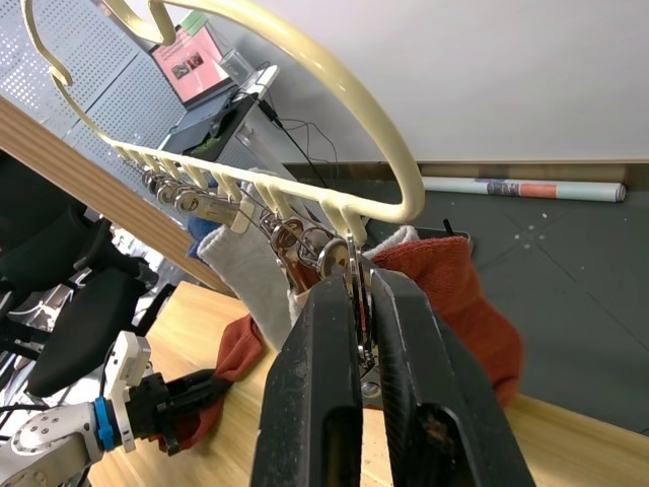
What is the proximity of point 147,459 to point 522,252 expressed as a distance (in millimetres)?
973

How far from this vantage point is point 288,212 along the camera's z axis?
140 millimetres

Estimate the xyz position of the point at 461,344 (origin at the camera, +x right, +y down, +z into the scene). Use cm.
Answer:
(2.4, 1.8, 7.0)

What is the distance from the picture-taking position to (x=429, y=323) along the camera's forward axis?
2.89 inches

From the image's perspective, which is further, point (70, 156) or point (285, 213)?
point (70, 156)

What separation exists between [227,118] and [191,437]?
0.921 metres

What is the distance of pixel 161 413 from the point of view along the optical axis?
397 millimetres

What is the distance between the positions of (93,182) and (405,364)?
0.524 m

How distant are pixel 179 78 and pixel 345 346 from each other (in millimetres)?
1491

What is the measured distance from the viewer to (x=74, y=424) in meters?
0.362

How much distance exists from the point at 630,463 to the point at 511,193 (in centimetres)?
101.6

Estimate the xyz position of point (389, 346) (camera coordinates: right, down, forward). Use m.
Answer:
(0.012, 0.020, 0.074)

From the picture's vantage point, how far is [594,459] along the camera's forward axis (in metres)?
0.247

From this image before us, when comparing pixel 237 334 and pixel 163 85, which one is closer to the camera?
pixel 237 334

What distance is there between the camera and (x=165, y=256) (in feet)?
1.791

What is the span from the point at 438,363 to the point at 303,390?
23mm

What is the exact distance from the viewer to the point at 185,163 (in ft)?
0.604

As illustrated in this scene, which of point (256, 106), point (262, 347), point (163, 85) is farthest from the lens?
point (163, 85)

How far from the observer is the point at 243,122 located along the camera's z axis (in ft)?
3.522

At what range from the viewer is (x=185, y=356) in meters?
0.532

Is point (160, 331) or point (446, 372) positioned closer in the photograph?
point (446, 372)

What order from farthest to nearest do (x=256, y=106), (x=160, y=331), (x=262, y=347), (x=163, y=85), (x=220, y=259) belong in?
(x=163, y=85)
(x=256, y=106)
(x=160, y=331)
(x=262, y=347)
(x=220, y=259)

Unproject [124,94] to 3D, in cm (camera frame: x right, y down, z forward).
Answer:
(-76.9, -56.4, 150.7)
